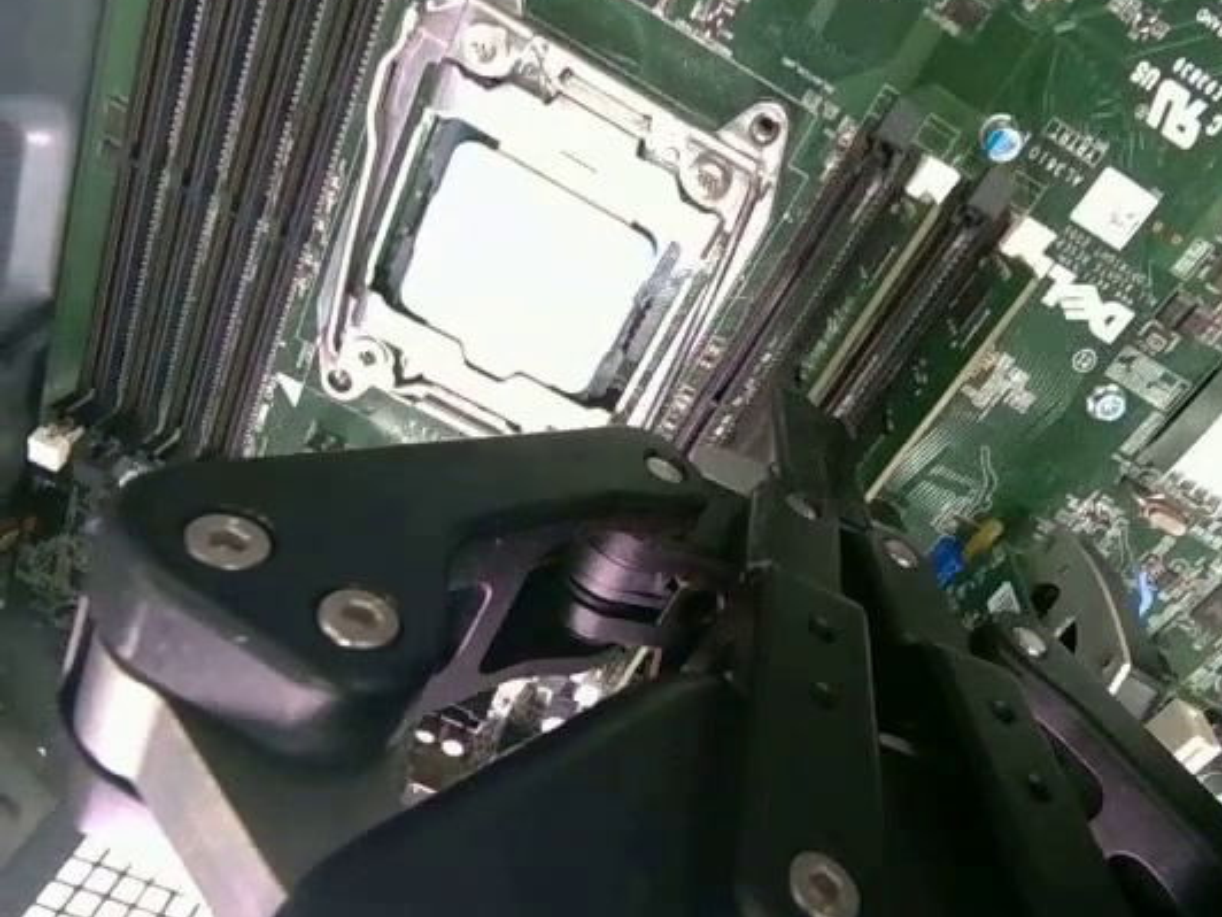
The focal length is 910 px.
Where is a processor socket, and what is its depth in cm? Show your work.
Location: (543, 240)
Endpoints: (364, 167), (740, 269)
Span in the image = sqrt((740 - 364)**2 + (269 - 167)**2) = 390 px
Actual span ~ 7.7 cm
Distance from the camera = focal length * actual span / span in the image = 910 * 7.7 / 390 = 18.0 cm
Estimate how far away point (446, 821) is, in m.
0.064
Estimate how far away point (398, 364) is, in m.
0.199
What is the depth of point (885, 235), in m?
0.179
